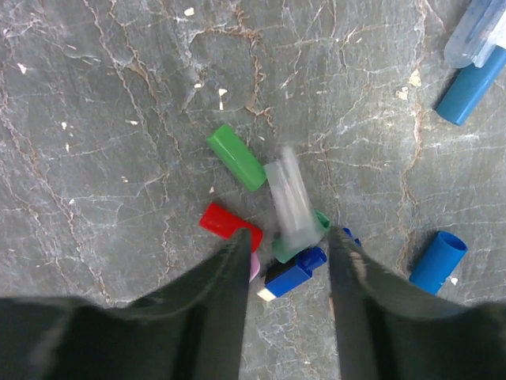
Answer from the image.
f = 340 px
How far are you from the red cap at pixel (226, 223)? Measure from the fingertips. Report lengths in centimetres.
Approximately 3.4 cm
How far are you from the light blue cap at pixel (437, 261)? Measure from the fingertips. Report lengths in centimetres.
Approximately 7.3 cm
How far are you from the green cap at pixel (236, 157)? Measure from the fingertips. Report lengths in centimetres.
Approximately 4.0 cm
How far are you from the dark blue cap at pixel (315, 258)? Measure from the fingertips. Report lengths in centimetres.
Approximately 2.8 cm
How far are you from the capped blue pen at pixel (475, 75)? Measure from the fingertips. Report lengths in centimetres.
Approximately 9.6 cm
